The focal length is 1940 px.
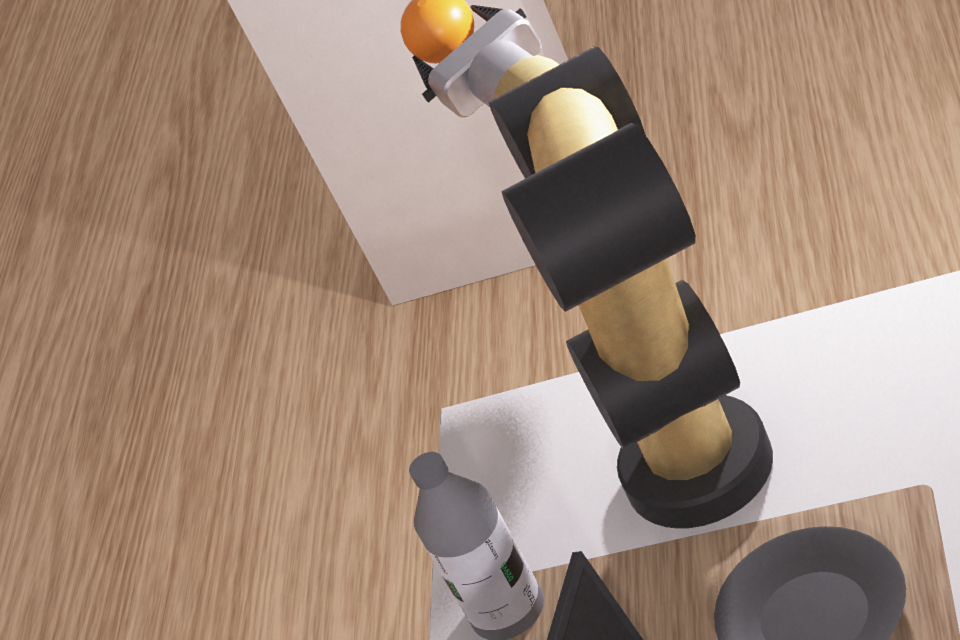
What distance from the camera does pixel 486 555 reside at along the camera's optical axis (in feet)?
5.30

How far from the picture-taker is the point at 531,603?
65.78 inches

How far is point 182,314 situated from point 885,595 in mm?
1998

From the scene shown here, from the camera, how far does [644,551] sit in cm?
169.3

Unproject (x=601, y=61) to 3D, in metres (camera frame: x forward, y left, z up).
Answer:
(1.782, -0.112, 0.238)

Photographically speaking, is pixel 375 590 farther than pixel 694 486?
Yes

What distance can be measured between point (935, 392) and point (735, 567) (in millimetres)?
253

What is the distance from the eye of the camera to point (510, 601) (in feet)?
5.42

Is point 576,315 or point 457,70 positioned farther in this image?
point 576,315

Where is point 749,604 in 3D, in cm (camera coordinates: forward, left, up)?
(159.4, -22.2, -23.4)

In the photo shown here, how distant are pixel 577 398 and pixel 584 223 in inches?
18.24

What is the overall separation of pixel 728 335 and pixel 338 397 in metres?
1.25

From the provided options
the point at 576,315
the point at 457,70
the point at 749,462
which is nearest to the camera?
the point at 749,462

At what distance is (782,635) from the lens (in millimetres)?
1565

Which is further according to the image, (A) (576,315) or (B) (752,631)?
(A) (576,315)

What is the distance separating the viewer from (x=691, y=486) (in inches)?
66.13

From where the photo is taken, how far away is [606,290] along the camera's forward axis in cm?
149.5

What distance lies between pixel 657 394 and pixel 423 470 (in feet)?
0.67

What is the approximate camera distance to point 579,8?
359.8 cm

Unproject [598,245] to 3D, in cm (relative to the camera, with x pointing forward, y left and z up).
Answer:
(143.5, -8.8, 5.5)

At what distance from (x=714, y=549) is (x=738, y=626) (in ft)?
0.34

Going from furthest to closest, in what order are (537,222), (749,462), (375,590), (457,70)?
(375,590)
(457,70)
(749,462)
(537,222)

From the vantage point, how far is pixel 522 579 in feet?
5.43
